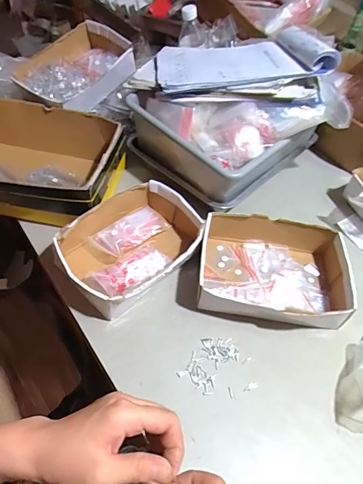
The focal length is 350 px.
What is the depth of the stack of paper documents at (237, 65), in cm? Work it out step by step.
Edge pixels: (156, 81), (339, 53)
True size ≈ 37.0 cm
Apparent size = √((339 − 156)² + (81 − 53)²) = 185 px
Distance from the camera = focal length × true size ÷ apparent size = 350 × 37.0 ÷ 185 = 70.0 cm
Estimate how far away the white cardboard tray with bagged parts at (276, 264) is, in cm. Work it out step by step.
Edge pixels: (200, 258), (354, 283)
True size ≈ 26.5 cm
Apparent size = √((354 − 200)² + (283 − 258)²) = 156 px
Distance from the camera = focal length × true size ÷ apparent size = 350 × 26.5 ÷ 156 = 59.5 cm
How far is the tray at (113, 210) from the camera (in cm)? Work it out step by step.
Edge pixels: (75, 286), (183, 197)
True size ≈ 24.1 cm
Apparent size = √((183 − 75)² + (286 − 197)²) = 140 px
Distance from the camera = focal length × true size ÷ apparent size = 350 × 24.1 ÷ 140 = 60.2 cm
